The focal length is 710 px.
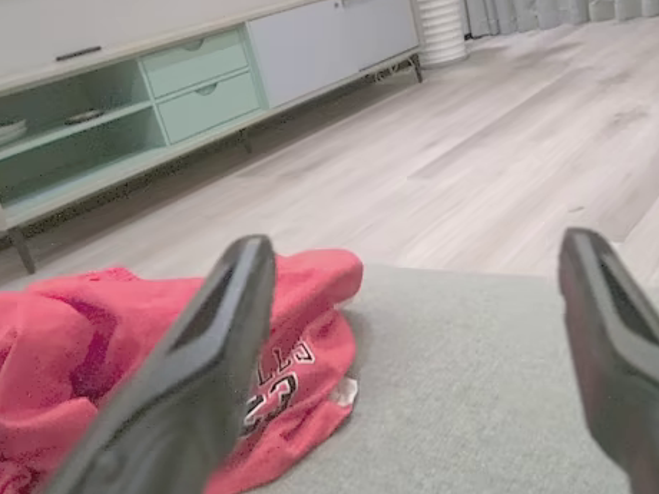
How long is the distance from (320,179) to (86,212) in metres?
0.860

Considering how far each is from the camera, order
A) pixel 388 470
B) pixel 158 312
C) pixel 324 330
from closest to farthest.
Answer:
1. pixel 388 470
2. pixel 158 312
3. pixel 324 330

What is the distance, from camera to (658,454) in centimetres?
7.2

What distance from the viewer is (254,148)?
281.6 cm

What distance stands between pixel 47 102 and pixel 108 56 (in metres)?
0.251

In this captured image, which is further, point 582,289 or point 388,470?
point 388,470

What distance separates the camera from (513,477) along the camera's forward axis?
294 millimetres

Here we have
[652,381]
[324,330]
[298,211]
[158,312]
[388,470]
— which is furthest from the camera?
[298,211]

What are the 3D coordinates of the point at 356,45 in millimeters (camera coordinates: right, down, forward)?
(111, -843, 2903)

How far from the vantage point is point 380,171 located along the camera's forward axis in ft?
6.874

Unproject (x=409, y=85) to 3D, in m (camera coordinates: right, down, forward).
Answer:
(0.374, -0.763, 3.265)

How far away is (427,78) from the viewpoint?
329.8 centimetres

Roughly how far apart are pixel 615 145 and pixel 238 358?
6.144ft

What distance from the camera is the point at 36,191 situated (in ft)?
6.961

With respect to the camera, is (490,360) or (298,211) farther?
(298,211)

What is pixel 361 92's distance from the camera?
3401mm

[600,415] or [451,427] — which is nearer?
[600,415]

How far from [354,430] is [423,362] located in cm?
6.3

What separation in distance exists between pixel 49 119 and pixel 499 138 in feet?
4.550

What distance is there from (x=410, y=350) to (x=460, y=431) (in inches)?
3.49

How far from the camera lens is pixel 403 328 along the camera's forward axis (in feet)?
1.458

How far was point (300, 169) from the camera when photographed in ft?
7.717

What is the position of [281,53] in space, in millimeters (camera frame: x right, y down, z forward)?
(-175, -716, 2603)
